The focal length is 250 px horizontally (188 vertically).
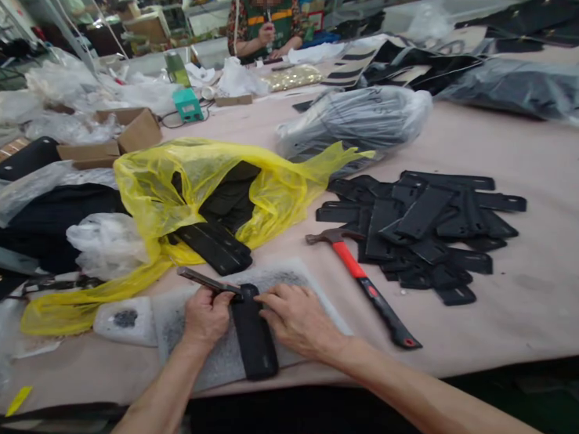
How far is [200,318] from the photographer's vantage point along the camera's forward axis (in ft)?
1.090

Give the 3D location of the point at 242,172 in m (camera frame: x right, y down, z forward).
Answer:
(-0.118, -0.148, 0.603)

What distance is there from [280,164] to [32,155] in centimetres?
78.9

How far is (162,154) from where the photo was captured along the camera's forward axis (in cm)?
50.4

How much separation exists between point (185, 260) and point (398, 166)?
0.619 m

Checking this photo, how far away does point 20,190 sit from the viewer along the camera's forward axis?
404 mm

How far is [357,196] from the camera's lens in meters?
0.643

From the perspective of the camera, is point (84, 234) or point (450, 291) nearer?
point (84, 234)

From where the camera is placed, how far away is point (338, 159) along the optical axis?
0.522 metres

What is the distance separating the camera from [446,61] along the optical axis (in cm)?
99.2

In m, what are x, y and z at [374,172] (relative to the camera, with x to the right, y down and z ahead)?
(0.205, -0.151, 0.708)

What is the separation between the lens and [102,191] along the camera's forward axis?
511 millimetres

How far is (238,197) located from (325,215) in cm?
21.0

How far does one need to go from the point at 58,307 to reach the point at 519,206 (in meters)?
0.966

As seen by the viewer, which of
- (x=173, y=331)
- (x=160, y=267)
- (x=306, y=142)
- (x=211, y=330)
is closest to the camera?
(x=211, y=330)

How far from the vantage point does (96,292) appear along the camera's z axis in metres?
0.384

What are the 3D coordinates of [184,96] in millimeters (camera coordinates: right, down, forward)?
(-401, -619, 905)

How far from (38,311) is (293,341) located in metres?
0.464

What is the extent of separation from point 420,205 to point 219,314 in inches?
19.14

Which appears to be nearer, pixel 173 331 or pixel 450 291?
pixel 173 331

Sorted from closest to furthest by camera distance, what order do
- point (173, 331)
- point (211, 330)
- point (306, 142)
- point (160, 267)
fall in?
point (211, 330) < point (173, 331) < point (160, 267) < point (306, 142)

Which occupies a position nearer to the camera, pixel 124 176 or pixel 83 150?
pixel 124 176

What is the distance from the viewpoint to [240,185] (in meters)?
0.594
